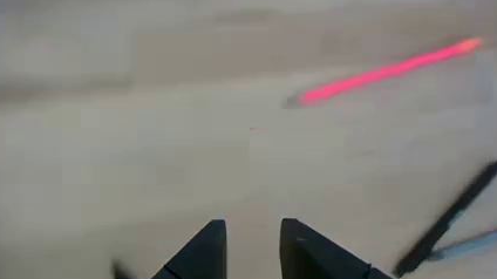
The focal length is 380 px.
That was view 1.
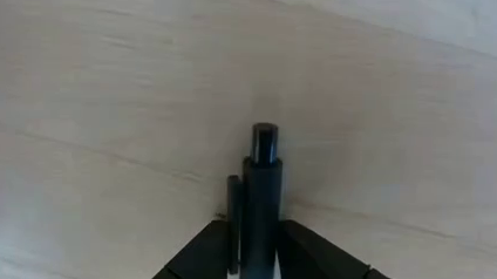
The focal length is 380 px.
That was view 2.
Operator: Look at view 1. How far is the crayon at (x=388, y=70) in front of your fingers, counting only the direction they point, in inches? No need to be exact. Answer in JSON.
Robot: {"answer_in": 9}
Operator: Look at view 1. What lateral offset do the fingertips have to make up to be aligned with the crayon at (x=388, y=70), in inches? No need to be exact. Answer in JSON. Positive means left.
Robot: {"left_in": -5}
